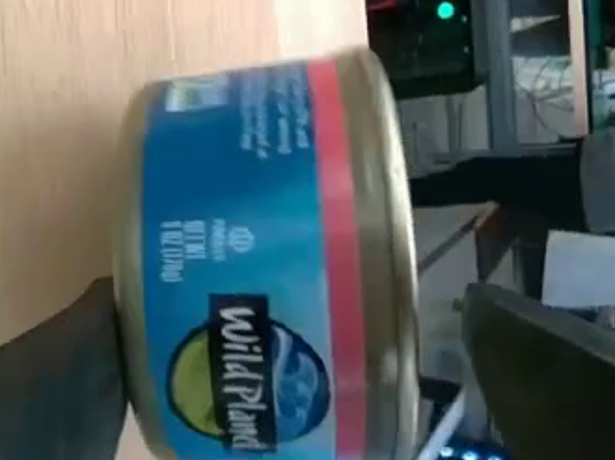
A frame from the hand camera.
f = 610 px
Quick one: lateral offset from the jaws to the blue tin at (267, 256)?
left by 0.9 centimetres
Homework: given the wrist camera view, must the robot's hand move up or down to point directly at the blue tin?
up
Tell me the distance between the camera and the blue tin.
9.0 centimetres
